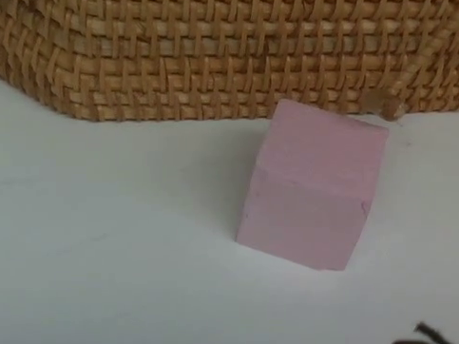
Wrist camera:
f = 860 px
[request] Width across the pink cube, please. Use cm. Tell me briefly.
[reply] The pink cube: about 3.4 centimetres.
